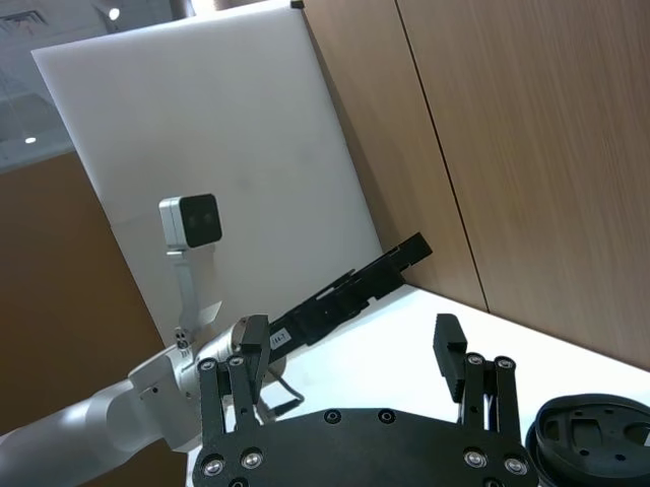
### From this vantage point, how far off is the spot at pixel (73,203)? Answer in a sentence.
I'd say 69.0 cm.

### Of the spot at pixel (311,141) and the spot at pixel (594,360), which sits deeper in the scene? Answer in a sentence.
The spot at pixel (311,141) is more distant.

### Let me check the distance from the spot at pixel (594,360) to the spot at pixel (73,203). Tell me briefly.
Looks like 80.2 cm.

